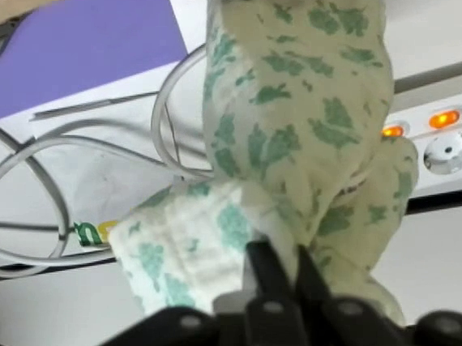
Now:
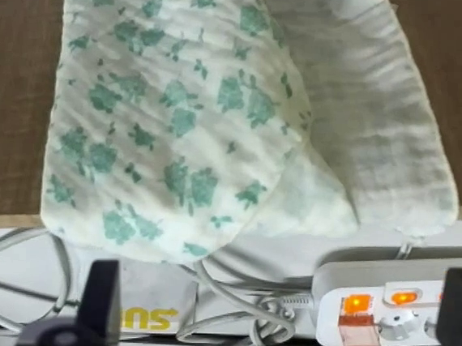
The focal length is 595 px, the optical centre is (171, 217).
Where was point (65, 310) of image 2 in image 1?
[70, 237]
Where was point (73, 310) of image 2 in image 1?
[76, 236]
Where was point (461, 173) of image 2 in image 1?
out of view
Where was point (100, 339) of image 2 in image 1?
on the gripper
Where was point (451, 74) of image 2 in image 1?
out of view
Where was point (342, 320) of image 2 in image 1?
hidden
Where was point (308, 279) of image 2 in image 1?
hidden
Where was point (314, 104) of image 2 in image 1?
out of view
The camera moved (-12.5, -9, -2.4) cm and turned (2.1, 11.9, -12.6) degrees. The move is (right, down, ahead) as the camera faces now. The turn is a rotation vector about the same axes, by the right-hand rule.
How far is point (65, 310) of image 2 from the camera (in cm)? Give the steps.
Match in image 1: (70, 237)
Lens distortion: small
With the camera's turn undone = (70, 237) rotated by (-2.1, -11.9, 12.6) degrees = (-68, 223)
Parallax in x = -68 - 65 = -133 px
Pixels from centre = -68 - 171 = -239 px
Depth = (focal length * move right - pixels from centre * move ahead) / parallax = (595 * (-12.5) - (-239) * (-2.4)) / (-133) = (-7437.5 - 573.6) / (-133) = -8011.1 / (-133) = 60.2 cm
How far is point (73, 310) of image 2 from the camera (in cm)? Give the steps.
Match in image 1: (76, 236)
Lens distortion: small
With the camera's turn undone = (76, 236) rotated by (-2.1, -11.9, 12.6) degrees = (-61, 223)
Parallax in x = -61 - 73 = -134 px
Pixels from centre = -61 - 171 = -232 px
Depth = (focal length * move right - pixels from centre * move ahead) / parallax = (595 * (-12.5) - (-232) * (-2.4)) / (-134) = (-7437.5 - 556.8) / (-134) = -7994.3 / (-134) = 59.7 cm
